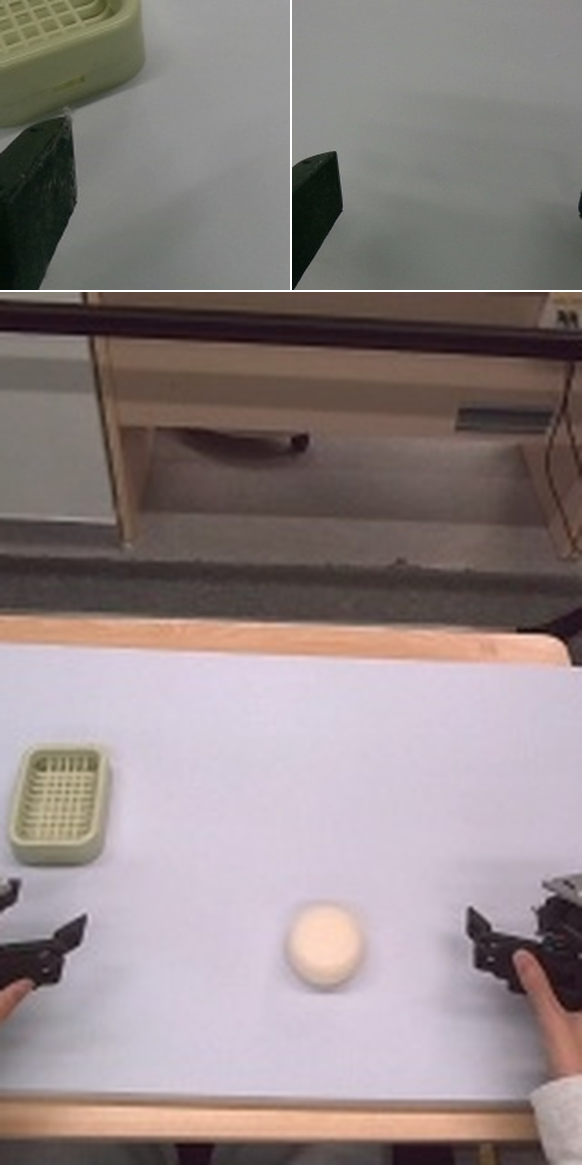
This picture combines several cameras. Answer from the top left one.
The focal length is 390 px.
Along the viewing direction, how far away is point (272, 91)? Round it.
Point (272, 91) sits about 7 inches away.
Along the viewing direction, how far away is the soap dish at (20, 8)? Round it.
The soap dish at (20, 8) sits about 7 inches away.
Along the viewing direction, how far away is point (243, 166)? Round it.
Point (243, 166) sits about 6 inches away.
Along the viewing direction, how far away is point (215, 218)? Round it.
Point (215, 218) sits about 6 inches away.
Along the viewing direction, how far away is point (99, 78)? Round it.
Point (99, 78) sits about 7 inches away.
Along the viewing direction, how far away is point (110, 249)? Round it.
Point (110, 249) sits about 6 inches away.
